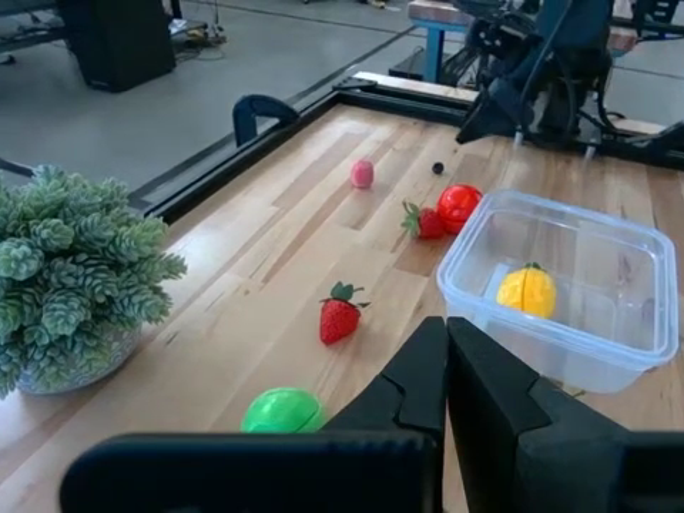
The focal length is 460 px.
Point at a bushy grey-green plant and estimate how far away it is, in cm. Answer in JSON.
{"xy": [44, 271], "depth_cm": 25.3}
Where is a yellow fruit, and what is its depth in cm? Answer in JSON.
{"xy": [527, 289], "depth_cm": 37.1}
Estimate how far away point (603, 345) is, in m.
0.299
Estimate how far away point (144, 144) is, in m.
2.504
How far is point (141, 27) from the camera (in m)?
3.131
